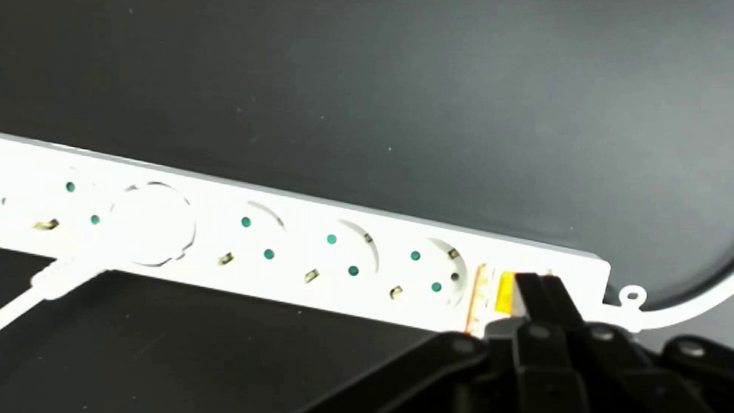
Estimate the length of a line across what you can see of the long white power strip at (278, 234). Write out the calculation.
True size: about 5.5 cm
Opposite edges: (266, 298), (287, 191)
Size in the image = sqrt((287 - 266)^2 + (298 - 191)^2) = 109 px
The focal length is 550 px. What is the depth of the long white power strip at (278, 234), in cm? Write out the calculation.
Depth = focal length * true size / size in the image = 550 * 5.5 / 109 = 27.8 cm
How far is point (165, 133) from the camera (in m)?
0.284
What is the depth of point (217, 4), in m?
0.276
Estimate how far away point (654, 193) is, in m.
0.295
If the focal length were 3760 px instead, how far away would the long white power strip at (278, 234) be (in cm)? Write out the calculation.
Depth = focal length * true size / size in the image = 3760 * 5.5 / 109 = 189.7 cm
